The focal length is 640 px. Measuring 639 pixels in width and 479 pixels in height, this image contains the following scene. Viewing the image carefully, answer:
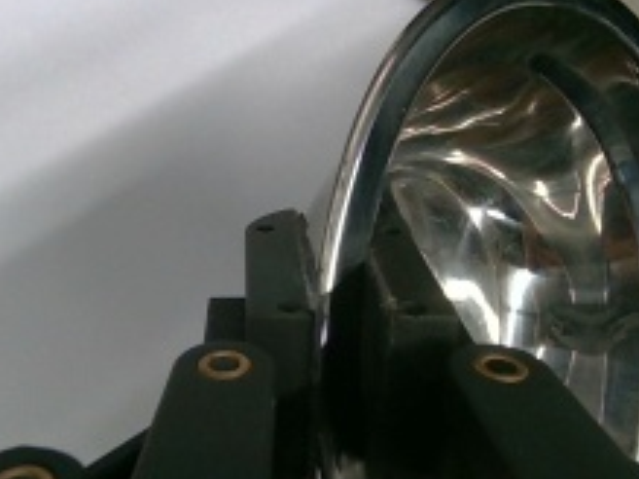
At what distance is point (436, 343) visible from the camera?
0.252ft

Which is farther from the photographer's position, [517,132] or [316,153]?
[316,153]

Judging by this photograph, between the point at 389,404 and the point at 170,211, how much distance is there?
0.13 metres

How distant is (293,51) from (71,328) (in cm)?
11.6

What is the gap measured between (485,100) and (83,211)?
11.6 cm

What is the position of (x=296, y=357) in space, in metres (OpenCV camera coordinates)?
(-0.003, 0.015, 0.080)

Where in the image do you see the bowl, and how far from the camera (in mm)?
[550,252], 181 mm

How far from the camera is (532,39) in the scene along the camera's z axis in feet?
0.48

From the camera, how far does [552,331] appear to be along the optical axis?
0.18 metres

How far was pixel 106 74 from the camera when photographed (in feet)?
0.62

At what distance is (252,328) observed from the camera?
3.12 inches

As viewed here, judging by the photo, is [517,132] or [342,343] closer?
[342,343]

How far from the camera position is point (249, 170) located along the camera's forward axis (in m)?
0.20

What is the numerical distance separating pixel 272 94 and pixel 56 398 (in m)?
0.12

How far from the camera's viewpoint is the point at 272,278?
0.09 metres

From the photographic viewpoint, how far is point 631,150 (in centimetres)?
17.4

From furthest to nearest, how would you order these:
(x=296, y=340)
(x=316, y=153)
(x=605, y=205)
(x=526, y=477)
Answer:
1. (x=316, y=153)
2. (x=605, y=205)
3. (x=296, y=340)
4. (x=526, y=477)

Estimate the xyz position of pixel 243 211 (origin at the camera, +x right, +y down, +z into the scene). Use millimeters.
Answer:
(-24, -9, 199)
